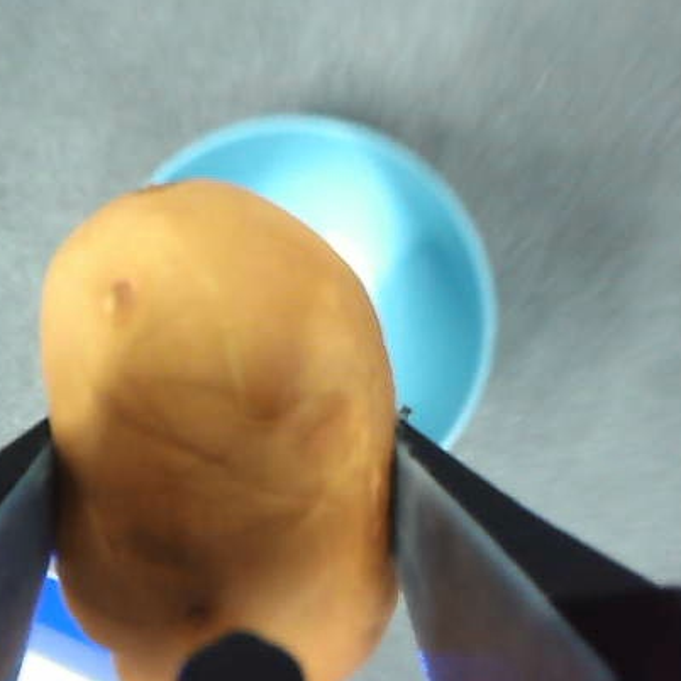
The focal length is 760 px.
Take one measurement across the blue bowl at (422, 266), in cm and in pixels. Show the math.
Actual span ~ 10.2 cm
Opposite edges: (235, 123), (491, 358)
Span in the image = sqrt((491 - 235)**2 + (358 - 123)**2) = 348 px
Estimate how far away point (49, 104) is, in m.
0.317
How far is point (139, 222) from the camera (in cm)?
10.8
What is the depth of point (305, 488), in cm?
10.1
